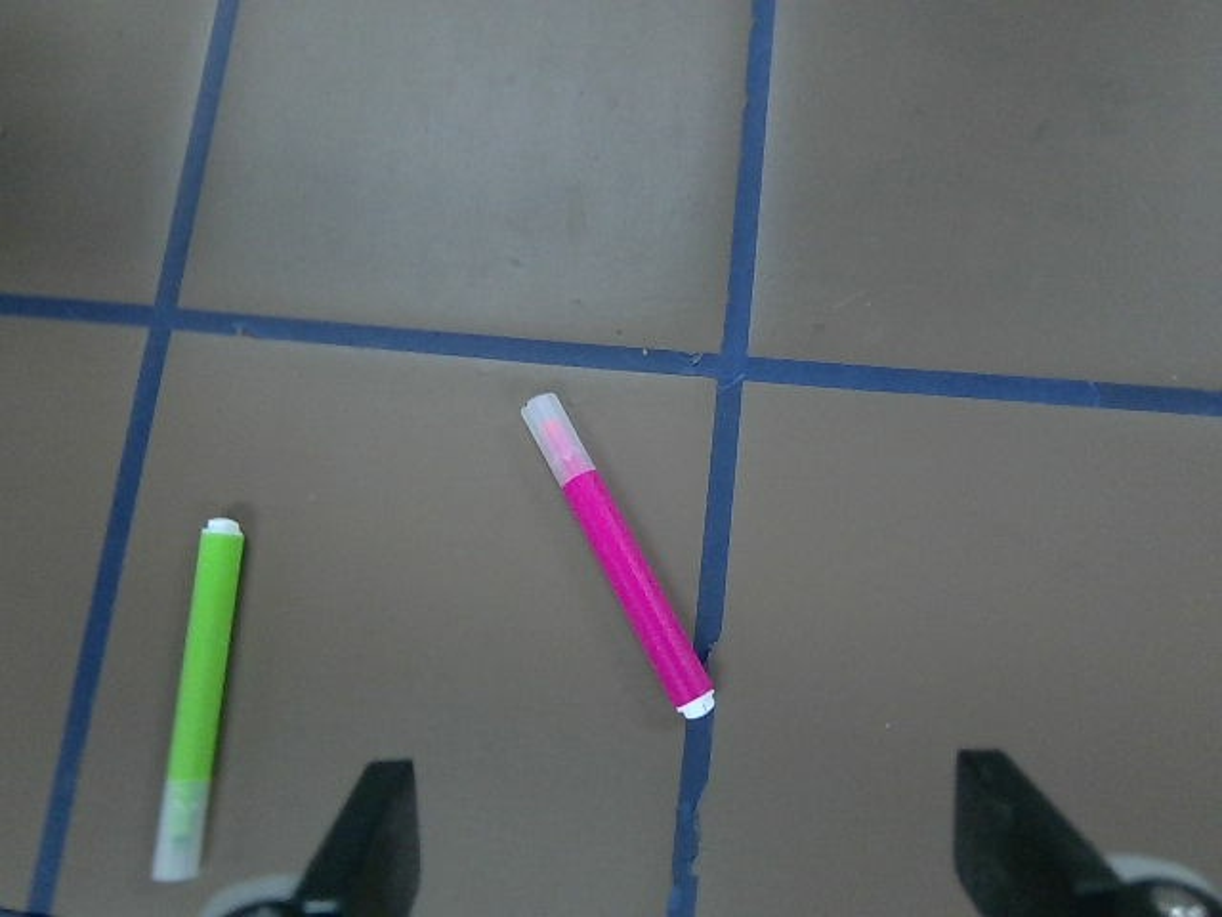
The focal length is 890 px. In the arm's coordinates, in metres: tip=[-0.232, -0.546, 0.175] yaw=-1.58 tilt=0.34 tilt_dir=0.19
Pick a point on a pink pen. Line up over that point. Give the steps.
Pink pen: at (652, 616)
Where the gripper would land: (685, 719)
Offset right in the picture ~ -0.010 m
Offset up in the picture ~ 0.037 m
Picture right, in the arm's axes = (cos(yaw), sin(yaw)) = (cos(-1.58), sin(-1.58)) = (-0.009, -1.000)
Picture up, in the arm's axes = (-sin(yaw), cos(yaw)) = (1.000, -0.009)
Move = offset right * picture right + offset up * picture up = -0.010 * (-0.009, -1.000) + 0.037 * (1.000, -0.009) = (0.037, 0.010) m
Target = tip + move = (-0.232, -0.546) + (0.037, 0.010) = (-0.195, -0.536) m
Distance to move = sqrt(0.037**2 + 0.010**2) = 0.038 m
Lined up before the move (within 0.02 m)? 0.038 >= 0.02, so no
